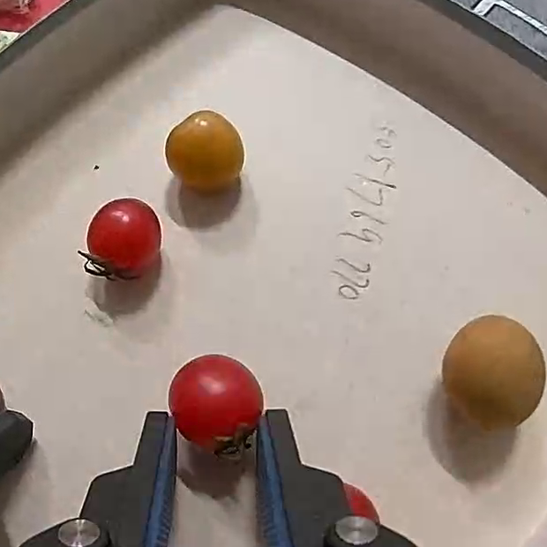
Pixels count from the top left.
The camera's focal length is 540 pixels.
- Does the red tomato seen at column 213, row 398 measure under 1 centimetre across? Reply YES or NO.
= NO
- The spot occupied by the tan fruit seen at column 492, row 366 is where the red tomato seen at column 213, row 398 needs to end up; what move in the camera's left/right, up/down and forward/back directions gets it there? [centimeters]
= right 6.1; up 0.6; back 0.8
